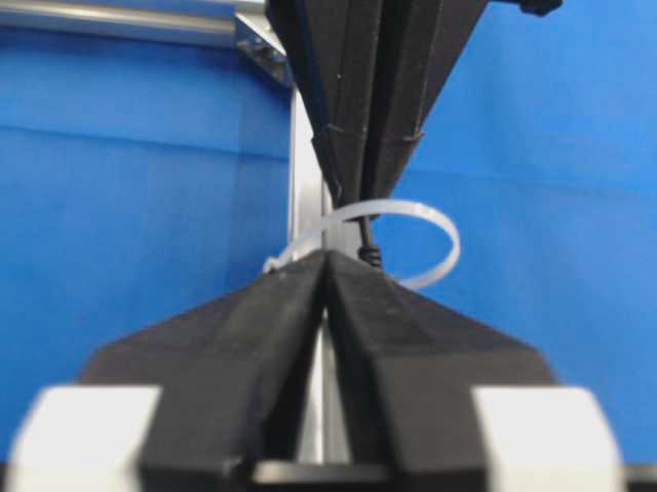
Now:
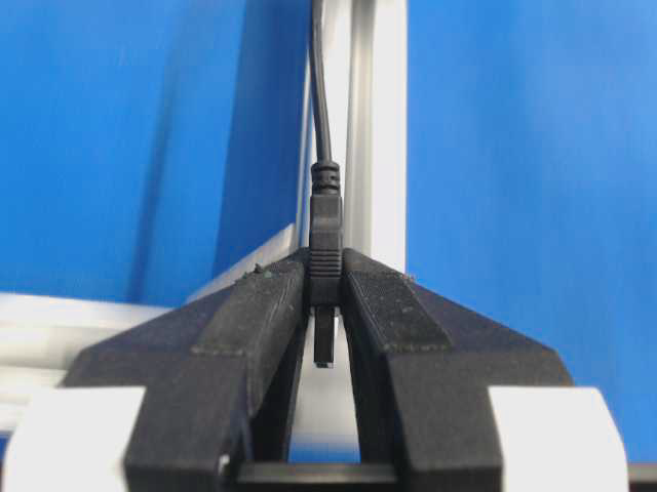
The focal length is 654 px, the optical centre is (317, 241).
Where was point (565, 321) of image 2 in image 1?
out of view
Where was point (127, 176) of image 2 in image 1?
out of view
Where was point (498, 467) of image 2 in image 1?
on the gripper
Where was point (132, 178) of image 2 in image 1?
out of view
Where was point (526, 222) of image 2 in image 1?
out of view
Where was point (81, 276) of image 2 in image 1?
out of view
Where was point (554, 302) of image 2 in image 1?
out of view
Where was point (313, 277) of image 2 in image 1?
moved
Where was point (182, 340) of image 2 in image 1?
on the gripper
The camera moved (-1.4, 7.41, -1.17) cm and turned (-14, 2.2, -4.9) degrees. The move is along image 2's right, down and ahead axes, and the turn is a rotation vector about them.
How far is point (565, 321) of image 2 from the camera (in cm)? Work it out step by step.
In image 1: out of view, so can't triangulate
Depth ≈ 21.7 cm
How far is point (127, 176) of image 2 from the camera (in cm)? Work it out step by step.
In image 1: out of view, so can't triangulate
Depth ≈ 20.4 cm
